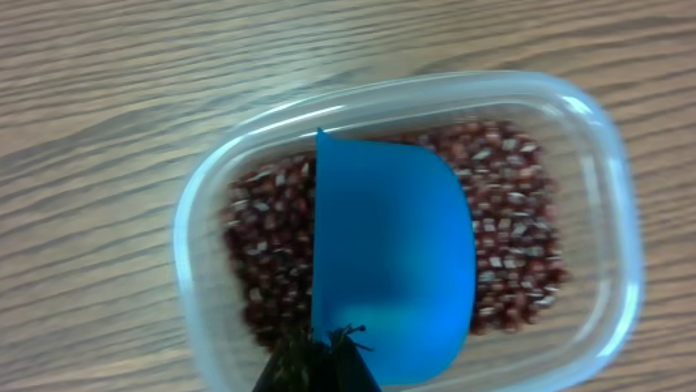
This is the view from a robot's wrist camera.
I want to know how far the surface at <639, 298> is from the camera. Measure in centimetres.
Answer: Roughly 15.4 centimetres.
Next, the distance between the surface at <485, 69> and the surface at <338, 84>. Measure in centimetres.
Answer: They're about 7.5 centimetres apart.
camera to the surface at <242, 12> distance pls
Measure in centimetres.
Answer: It's 20.3 centimetres away.
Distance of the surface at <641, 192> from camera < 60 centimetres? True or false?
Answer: true
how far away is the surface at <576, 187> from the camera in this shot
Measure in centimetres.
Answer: About 16.7 centimetres from the camera.
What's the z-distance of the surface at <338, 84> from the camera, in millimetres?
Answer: Somewhere near 210 millimetres.
